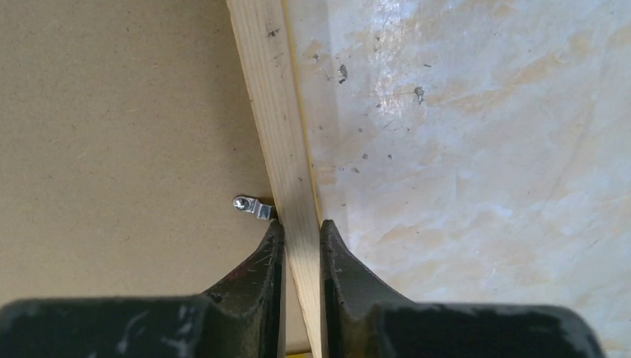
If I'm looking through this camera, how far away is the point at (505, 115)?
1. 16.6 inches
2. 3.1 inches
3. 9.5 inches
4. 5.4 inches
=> 4. 5.4 inches
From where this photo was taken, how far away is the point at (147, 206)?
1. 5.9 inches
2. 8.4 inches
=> 1. 5.9 inches
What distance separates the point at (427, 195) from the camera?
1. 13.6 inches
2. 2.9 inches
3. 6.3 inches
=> 3. 6.3 inches
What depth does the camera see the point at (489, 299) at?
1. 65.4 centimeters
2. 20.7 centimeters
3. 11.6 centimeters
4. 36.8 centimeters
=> 2. 20.7 centimeters
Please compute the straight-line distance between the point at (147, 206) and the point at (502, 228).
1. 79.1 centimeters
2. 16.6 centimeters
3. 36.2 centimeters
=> 2. 16.6 centimeters
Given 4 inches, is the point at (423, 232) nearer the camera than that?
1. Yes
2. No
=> 2. No
